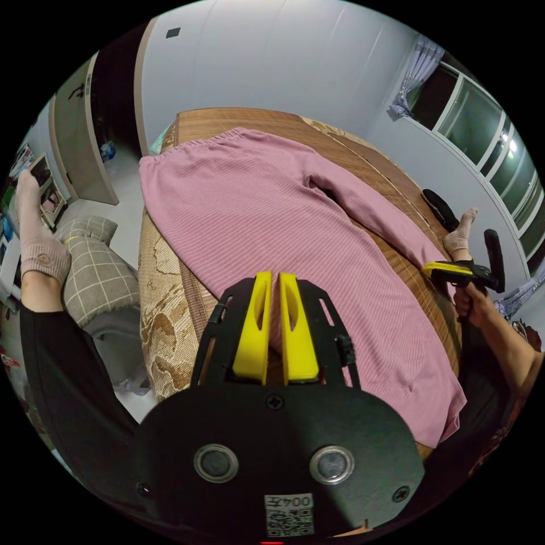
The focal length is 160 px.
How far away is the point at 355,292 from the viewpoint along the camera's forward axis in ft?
0.72

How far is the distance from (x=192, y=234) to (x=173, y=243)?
29 millimetres

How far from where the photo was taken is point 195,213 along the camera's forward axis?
21.2 cm

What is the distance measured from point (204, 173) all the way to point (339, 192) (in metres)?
0.28

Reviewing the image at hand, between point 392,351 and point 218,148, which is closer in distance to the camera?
point 392,351

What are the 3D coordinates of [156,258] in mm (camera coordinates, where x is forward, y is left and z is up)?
(184, 163, 28)

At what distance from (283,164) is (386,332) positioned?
16.01 inches

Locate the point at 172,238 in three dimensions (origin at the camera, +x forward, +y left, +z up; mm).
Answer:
(189, 140, 54)

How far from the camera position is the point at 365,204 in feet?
0.98

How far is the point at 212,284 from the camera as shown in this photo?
172 mm

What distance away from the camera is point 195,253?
18.5cm

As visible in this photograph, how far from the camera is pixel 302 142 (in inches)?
20.32

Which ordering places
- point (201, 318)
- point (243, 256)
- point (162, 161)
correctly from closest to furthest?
point (201, 318) → point (243, 256) → point (162, 161)

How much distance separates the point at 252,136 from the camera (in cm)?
38.2

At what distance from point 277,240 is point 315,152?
0.39 metres

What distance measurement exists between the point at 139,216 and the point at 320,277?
1416 millimetres

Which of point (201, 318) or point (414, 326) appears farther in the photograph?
point (414, 326)

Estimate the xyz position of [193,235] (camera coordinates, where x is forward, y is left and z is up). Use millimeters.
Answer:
(196, 111, 58)

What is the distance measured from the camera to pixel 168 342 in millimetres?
147

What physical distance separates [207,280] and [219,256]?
0.04 m

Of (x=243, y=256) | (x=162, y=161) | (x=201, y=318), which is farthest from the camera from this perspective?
(x=162, y=161)

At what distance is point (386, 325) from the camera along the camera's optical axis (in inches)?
8.24

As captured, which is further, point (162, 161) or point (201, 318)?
point (162, 161)
